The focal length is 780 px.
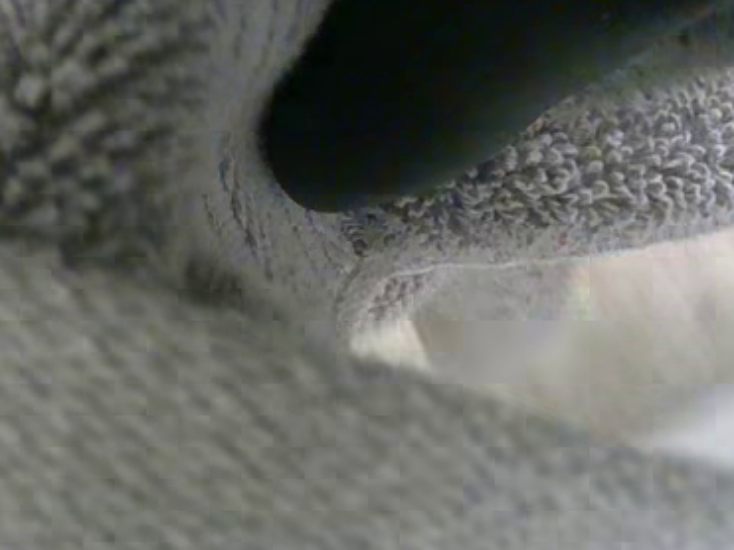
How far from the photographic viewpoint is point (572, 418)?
0.64 m

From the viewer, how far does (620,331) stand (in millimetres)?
648

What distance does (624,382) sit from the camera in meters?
0.65

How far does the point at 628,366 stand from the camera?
2.136ft

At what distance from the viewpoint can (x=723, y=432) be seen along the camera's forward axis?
65.6 cm

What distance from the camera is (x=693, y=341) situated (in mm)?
670
